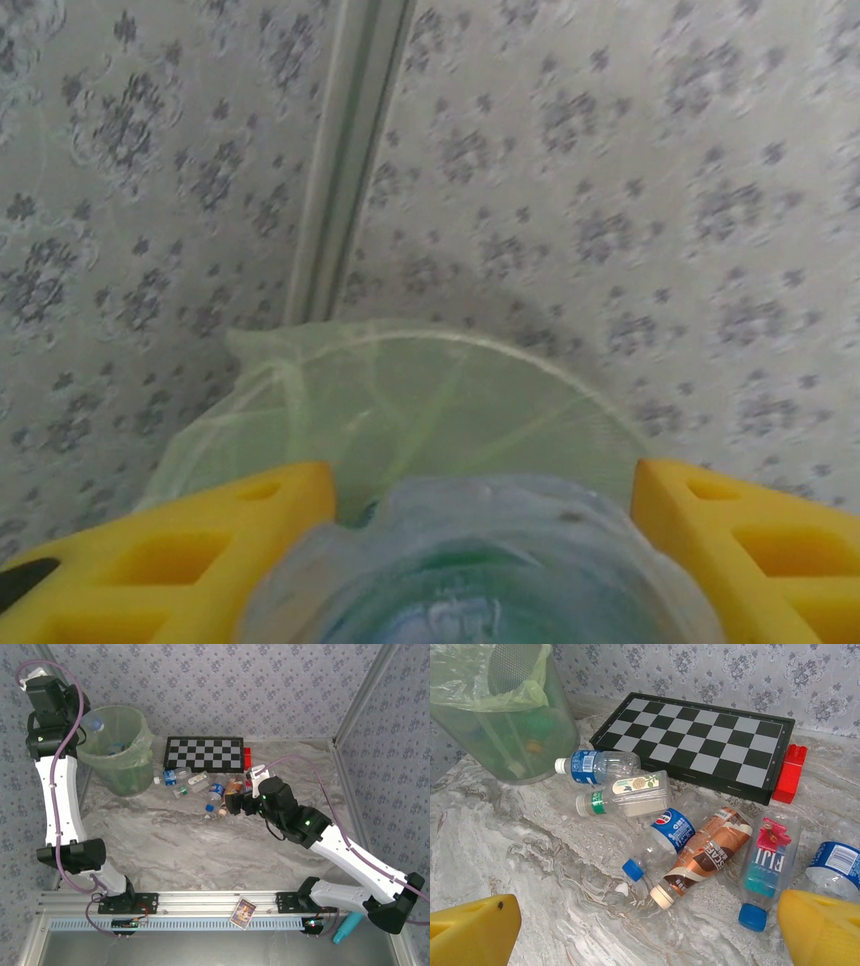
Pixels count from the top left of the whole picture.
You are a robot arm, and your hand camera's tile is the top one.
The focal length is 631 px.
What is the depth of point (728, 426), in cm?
48.9
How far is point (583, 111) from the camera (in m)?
0.402
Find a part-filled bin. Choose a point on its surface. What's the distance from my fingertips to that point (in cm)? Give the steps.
Where the fingertips would meet: at (480, 496), depth ≈ 9.3 cm
Part-filled bin: at (434, 372), depth ≈ 36.5 cm
Forward = object depth − fingertip depth = 36.5 − 9.3 = 27.2 cm
Right of the fingertips ≈ -2.3 cm
Down from the fingertips ≈ 3.0 cm
Straight-line distance = √(forward² + right² + down²) = √(27.2² + (-2.3)² + 3.0²) = 27.5 cm
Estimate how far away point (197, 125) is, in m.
0.333
